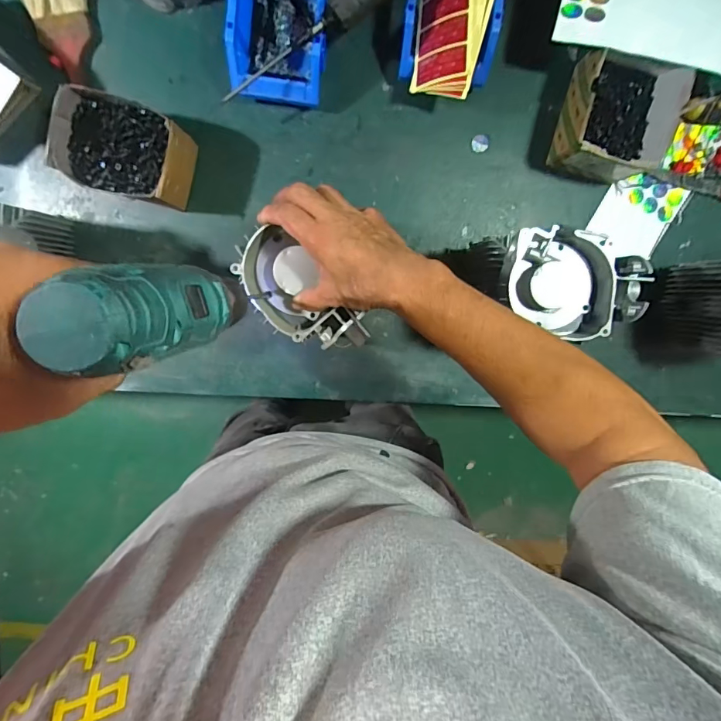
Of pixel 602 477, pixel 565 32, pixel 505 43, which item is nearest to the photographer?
pixel 602 477

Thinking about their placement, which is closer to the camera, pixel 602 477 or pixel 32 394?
pixel 32 394

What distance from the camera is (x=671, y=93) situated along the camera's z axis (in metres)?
0.555

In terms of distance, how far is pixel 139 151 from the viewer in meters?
0.570

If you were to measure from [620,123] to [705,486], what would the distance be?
525 mm

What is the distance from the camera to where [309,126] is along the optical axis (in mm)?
618

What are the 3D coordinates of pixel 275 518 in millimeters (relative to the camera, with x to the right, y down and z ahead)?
(-53, 99, 275)

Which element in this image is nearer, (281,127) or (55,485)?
(281,127)

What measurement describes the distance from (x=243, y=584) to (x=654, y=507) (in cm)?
23.9

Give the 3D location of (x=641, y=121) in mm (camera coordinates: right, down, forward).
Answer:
(384, -327, 602)

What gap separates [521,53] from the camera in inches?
24.12

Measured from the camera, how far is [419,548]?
0.226m

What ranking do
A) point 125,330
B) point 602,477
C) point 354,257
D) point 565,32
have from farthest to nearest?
point 565,32 > point 354,257 > point 602,477 > point 125,330

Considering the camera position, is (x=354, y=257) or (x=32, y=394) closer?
(x=32, y=394)

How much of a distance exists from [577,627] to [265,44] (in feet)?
2.335

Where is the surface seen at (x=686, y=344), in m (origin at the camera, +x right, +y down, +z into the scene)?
(0.451, -0.022, 0.610)

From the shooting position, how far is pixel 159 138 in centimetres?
55.5

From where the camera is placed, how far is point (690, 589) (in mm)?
210

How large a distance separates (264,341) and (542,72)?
54.6 cm

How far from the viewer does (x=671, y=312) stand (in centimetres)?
63.3

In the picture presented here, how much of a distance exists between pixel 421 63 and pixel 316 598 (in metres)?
0.607

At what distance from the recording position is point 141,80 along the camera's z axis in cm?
60.3

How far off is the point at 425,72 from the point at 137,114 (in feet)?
1.196
